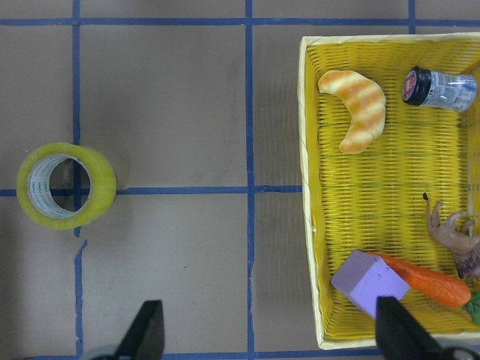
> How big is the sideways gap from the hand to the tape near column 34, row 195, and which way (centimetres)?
28 centimetres to the left
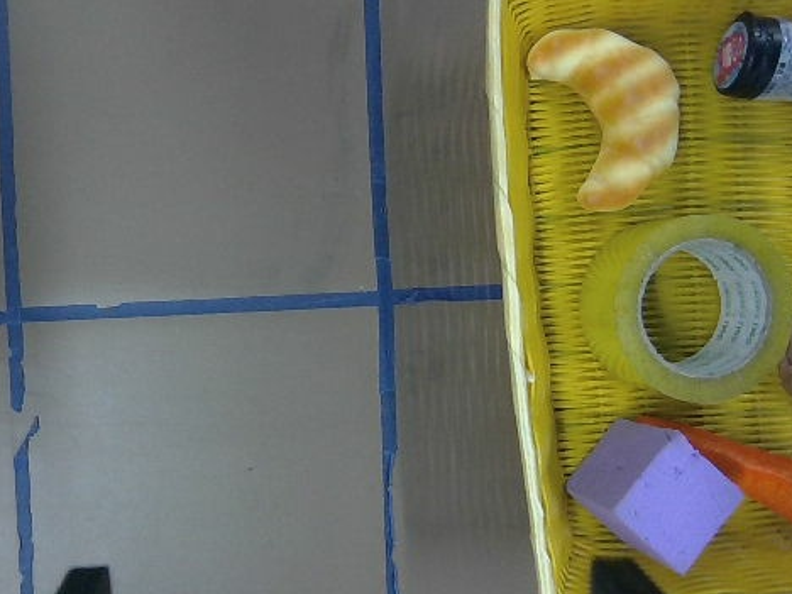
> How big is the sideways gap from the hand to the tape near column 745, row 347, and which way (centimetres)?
26 centimetres to the right
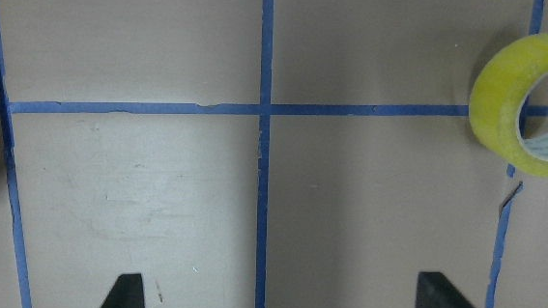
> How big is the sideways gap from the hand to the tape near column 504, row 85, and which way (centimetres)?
20 centimetres to the right
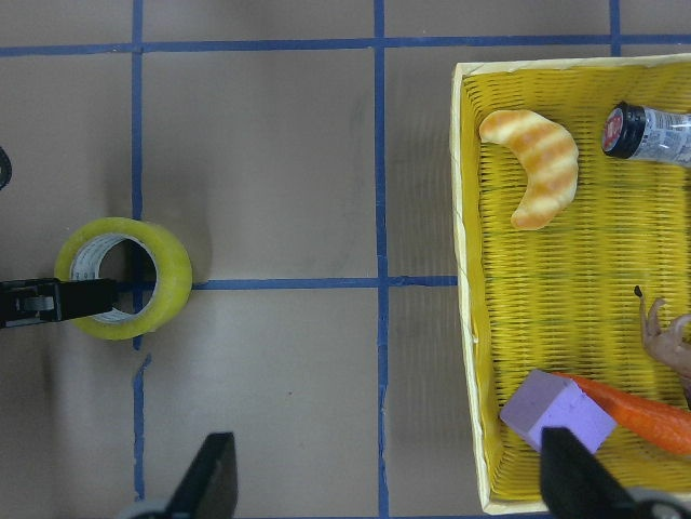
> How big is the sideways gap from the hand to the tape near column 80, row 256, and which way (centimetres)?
26 centimetres to the left
